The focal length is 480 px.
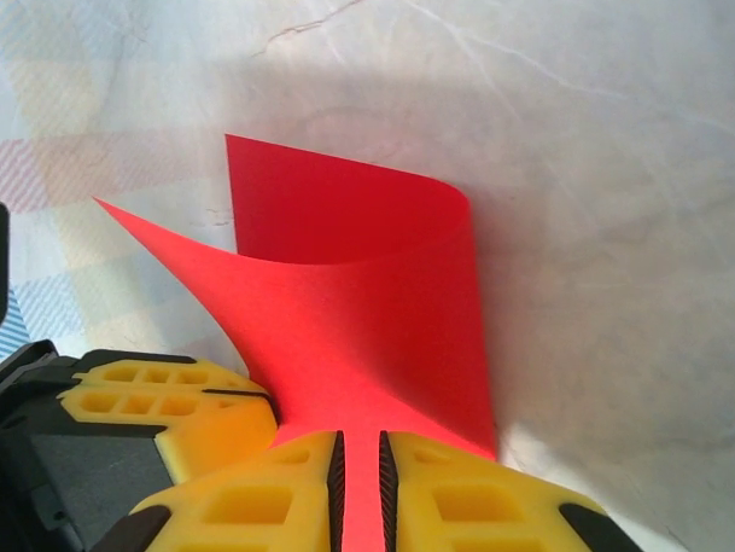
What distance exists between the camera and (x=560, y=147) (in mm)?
74

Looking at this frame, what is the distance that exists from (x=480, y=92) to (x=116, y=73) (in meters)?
0.155

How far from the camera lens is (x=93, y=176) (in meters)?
0.226

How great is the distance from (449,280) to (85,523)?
0.128 metres

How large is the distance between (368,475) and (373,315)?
5.3 cm

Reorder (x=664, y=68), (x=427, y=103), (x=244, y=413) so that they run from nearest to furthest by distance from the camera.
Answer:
(x=664, y=68) < (x=427, y=103) < (x=244, y=413)

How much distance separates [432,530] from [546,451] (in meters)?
0.045

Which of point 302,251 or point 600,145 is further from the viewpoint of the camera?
point 302,251

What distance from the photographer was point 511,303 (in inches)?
3.47

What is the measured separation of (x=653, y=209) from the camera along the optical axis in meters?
0.068

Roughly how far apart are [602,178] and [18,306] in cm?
64.4

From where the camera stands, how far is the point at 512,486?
0.068 m

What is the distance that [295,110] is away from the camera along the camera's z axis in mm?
113

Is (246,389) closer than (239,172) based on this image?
No

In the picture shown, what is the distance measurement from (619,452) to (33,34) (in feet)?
0.962

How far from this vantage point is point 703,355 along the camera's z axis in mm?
69

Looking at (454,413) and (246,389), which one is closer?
(454,413)

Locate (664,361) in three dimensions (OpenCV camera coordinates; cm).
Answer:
(4.5, 1.3, 7.3)

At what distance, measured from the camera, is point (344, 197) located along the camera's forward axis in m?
0.109

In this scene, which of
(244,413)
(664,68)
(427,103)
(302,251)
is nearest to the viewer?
(664,68)

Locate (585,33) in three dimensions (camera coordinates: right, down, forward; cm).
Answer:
(3.1, -3.4, 6.7)

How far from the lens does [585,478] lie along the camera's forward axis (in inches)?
3.47

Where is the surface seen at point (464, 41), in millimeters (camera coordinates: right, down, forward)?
(16, -39, 79)
